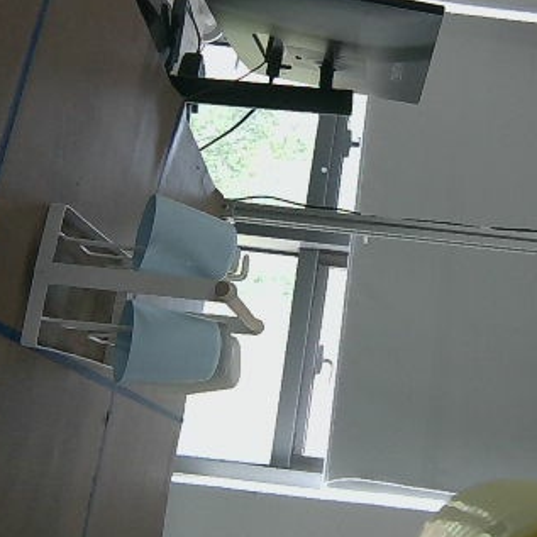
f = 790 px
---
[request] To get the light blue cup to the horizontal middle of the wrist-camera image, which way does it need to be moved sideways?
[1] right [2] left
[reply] [1]
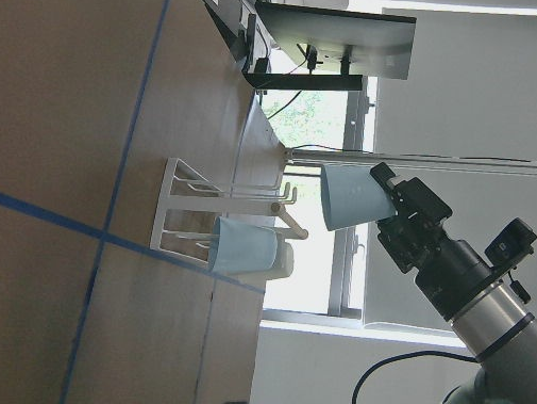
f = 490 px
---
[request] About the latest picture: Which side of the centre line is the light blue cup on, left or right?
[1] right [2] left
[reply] [1]
